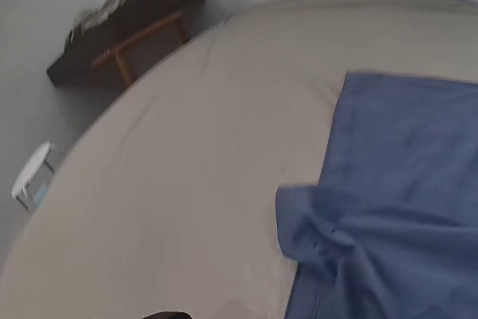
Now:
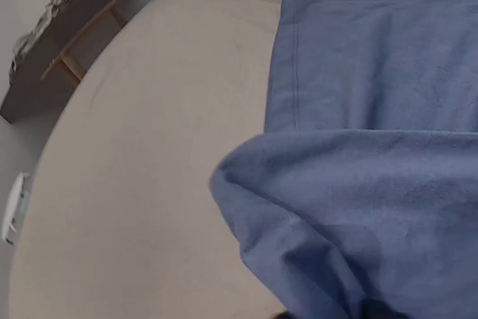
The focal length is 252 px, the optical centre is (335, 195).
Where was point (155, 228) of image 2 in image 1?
out of view
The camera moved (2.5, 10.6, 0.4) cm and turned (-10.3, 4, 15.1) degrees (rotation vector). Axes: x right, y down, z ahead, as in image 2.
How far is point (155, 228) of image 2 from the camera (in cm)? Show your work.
In image 1: out of view, so can't triangulate
Depth ~ 14.8 cm
